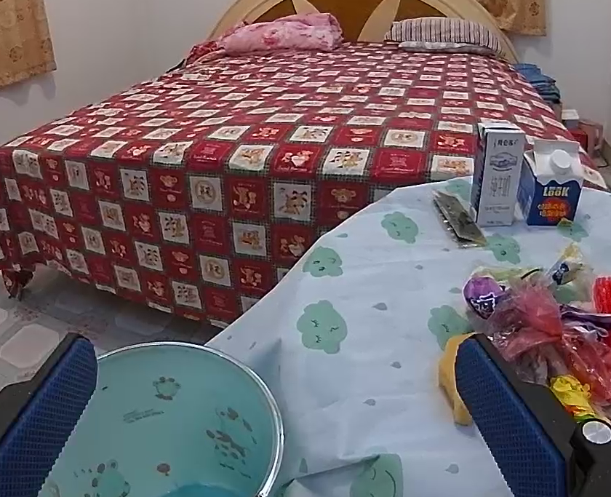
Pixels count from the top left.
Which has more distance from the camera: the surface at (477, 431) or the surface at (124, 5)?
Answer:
The surface at (124, 5).
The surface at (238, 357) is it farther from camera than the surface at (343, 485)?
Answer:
Yes.
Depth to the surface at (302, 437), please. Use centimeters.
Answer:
32.3 cm.
